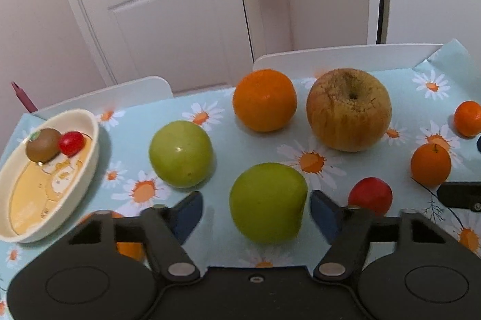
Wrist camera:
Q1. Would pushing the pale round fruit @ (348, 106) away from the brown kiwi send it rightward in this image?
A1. Yes

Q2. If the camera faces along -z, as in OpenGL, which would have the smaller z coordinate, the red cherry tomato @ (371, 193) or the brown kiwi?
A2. The brown kiwi

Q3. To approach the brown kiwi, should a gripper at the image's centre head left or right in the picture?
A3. Left

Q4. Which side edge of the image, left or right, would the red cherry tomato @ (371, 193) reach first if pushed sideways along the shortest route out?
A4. Right

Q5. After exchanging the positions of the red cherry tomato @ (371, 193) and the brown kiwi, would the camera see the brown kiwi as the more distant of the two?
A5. No

